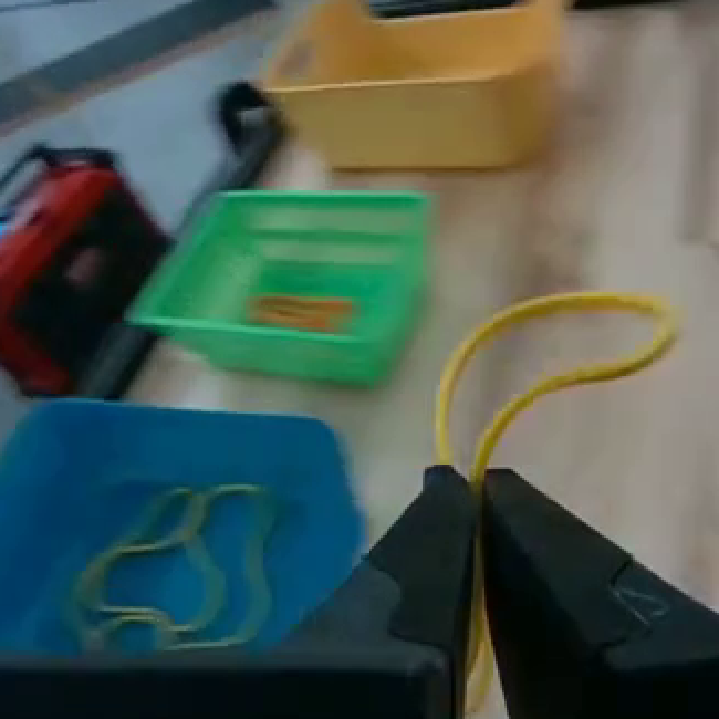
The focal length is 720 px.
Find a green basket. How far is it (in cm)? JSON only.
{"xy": [279, 244], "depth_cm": 47.6}
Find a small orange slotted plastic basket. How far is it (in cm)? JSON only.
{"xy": [421, 91], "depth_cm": 44.8}
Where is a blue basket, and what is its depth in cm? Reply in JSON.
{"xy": [91, 459], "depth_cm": 39.5}
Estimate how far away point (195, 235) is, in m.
0.447
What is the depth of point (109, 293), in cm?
171.7
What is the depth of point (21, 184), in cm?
163.0
